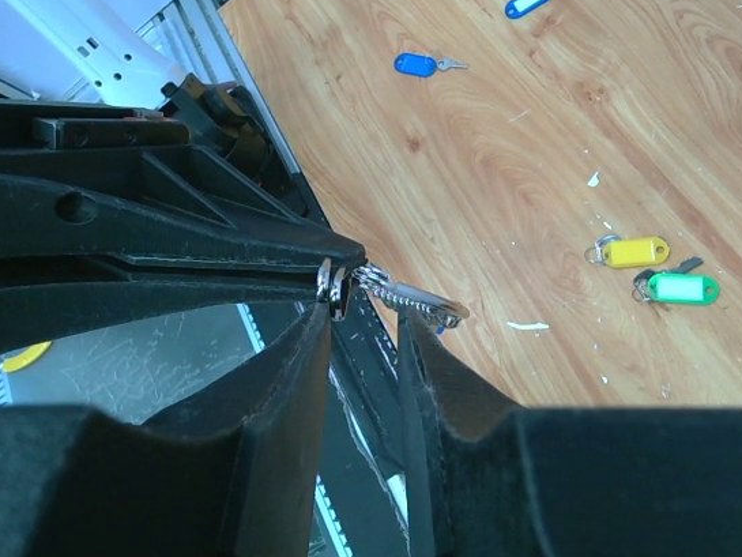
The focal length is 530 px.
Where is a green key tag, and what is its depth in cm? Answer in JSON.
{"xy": [669, 286], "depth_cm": 40.5}
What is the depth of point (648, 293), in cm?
41.3
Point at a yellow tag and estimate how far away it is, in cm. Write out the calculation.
Pixel: (626, 252)
Edges: (602, 255), (668, 249)
Apparent size = √((668 - 602)² + (255 - 249)²) = 66 px
True size ≈ 5.0 cm
Depth = focal length × true size / apparent size = 530 × 5.0 / 66 = 40.2 cm
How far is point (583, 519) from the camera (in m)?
0.029
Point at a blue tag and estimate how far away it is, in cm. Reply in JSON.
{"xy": [411, 64], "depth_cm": 55.0}
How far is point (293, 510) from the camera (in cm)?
9.3
